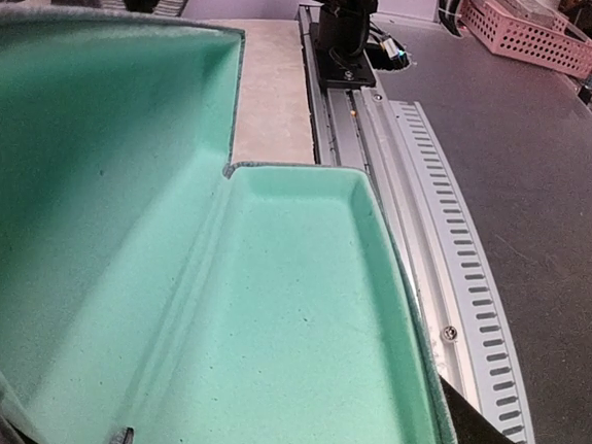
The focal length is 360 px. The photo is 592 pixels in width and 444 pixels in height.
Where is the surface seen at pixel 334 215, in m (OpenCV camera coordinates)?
(0.017, -0.003, 0.160)

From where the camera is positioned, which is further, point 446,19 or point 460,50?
point 446,19

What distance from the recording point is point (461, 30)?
60.4 centimetres

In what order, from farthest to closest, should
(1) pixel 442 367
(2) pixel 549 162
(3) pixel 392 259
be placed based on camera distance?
(2) pixel 549 162 → (1) pixel 442 367 → (3) pixel 392 259

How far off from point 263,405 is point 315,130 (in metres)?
0.307

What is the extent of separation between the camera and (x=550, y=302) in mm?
242

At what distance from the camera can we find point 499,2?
548 millimetres

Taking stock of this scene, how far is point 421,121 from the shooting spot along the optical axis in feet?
1.240

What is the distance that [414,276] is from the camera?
0.254 meters

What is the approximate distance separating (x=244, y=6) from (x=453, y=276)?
1.968 feet

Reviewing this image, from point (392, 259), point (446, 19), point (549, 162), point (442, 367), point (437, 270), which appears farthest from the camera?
point (446, 19)

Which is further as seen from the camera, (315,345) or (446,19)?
(446,19)

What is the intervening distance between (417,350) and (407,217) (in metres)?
0.215

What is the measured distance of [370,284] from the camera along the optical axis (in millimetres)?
121

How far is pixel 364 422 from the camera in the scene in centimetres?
8.1

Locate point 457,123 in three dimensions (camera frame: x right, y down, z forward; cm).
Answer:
(18.8, -11.4, 38.5)

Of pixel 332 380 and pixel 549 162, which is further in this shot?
pixel 549 162

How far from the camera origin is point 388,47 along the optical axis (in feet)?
1.596

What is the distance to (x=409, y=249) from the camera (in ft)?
0.883

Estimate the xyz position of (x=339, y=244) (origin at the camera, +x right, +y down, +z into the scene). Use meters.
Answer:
(0.017, 0.009, 0.143)

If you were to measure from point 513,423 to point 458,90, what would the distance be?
1.337ft

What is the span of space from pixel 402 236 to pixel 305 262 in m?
0.163

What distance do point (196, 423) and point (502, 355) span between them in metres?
0.220
